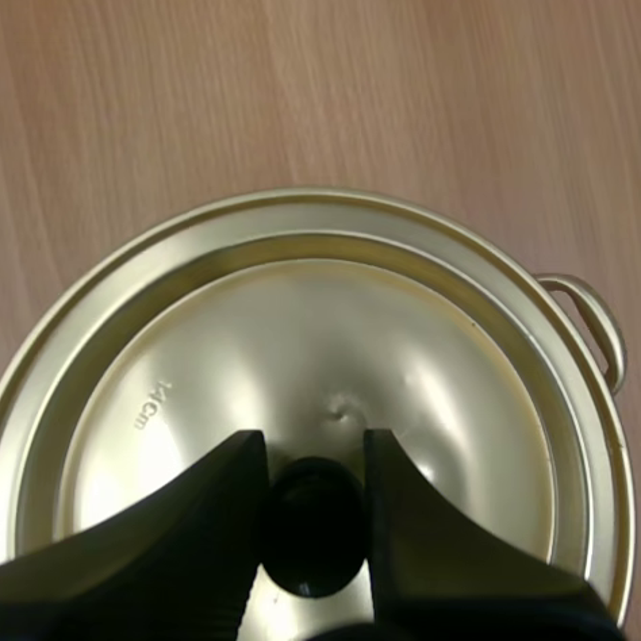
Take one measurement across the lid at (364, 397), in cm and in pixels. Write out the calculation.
Real size ~ 16.1 cm
Endpoints: (7, 372), (615, 415)
Size in pixels = sqrt((615 - 7)**2 + (415 - 372)**2) = 610 px
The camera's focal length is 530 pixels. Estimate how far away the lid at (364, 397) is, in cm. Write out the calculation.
Depth = focal length * real size / size in pixels = 530 * 16.1 / 610 = 14.0 cm
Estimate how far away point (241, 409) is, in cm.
14.6
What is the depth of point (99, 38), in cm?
24.0
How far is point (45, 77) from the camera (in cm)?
23.3
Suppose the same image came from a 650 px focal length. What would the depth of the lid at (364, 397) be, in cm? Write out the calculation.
Depth = focal length * real size / size in pixels = 650 * 16.1 / 610 = 17.2 cm
